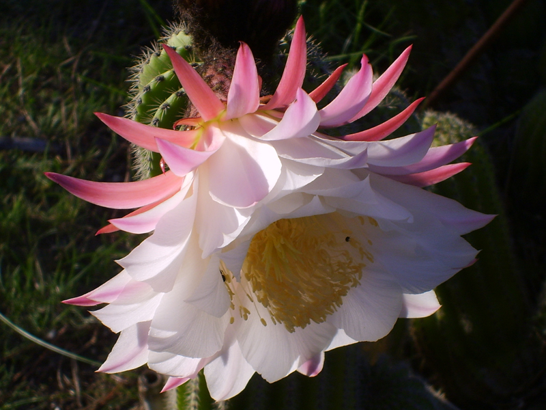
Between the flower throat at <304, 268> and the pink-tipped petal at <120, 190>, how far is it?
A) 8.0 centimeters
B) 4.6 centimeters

A

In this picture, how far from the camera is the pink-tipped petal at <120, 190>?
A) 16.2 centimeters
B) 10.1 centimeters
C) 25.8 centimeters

C

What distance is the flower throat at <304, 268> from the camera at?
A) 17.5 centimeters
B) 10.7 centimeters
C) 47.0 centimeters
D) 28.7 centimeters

D

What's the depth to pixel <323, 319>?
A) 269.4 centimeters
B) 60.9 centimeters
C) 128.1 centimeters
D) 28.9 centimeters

D

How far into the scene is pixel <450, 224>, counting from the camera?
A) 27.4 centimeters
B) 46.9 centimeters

A

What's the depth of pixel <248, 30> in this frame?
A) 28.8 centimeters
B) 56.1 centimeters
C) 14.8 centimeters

A

